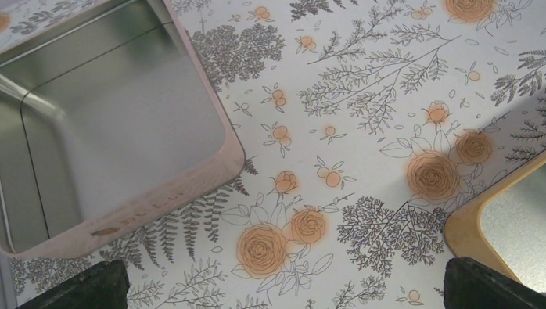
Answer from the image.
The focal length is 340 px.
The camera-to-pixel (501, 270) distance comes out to 19.0 cm.
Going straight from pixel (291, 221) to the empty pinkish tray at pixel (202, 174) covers 8.0 cm.
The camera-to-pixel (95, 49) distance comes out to 33.0 cm.
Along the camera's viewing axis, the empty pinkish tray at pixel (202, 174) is 24.9 cm out.
